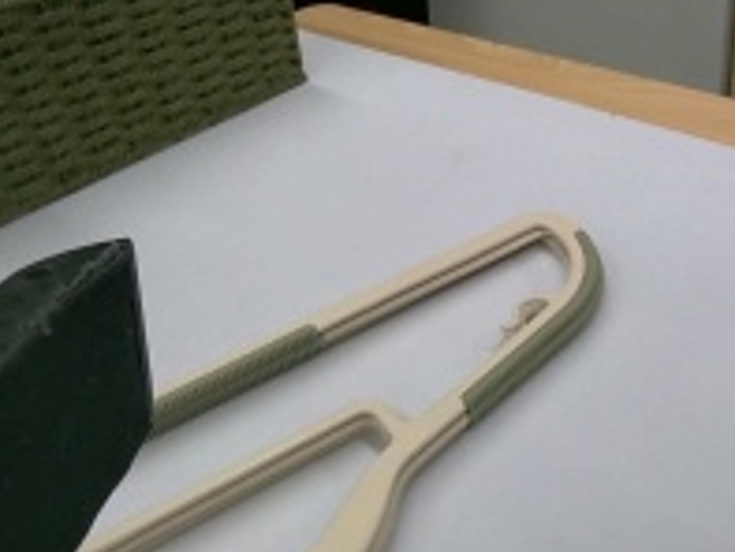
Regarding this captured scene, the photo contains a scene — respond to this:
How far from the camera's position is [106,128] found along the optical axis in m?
0.51

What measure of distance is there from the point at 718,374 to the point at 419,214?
0.18 m

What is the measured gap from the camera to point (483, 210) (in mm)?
425

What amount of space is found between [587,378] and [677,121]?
0.850ft

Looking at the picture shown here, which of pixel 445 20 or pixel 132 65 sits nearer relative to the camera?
pixel 132 65

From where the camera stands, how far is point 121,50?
49.5 centimetres

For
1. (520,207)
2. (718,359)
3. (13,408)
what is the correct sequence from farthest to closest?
(520,207) → (718,359) → (13,408)

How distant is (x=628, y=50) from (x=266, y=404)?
148.2 cm

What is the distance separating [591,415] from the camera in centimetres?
30.4

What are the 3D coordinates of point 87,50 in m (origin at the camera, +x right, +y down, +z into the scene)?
(-0.161, -0.132, 0.482)

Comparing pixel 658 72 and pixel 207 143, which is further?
pixel 658 72

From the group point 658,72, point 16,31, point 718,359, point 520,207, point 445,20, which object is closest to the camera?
point 718,359

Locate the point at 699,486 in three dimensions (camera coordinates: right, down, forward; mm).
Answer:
(113, 72, 271)

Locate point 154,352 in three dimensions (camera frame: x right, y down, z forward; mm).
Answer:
(-93, 33, 376)

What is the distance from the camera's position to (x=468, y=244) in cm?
39.1

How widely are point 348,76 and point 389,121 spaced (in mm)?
85

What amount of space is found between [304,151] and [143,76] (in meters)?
0.11

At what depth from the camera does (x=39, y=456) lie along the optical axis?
7.7 centimetres

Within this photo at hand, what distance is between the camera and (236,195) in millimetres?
476

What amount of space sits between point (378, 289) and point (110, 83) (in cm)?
23.6

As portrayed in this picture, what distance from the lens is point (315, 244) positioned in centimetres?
42.4

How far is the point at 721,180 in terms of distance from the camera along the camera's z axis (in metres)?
0.41

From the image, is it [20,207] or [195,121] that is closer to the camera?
[20,207]
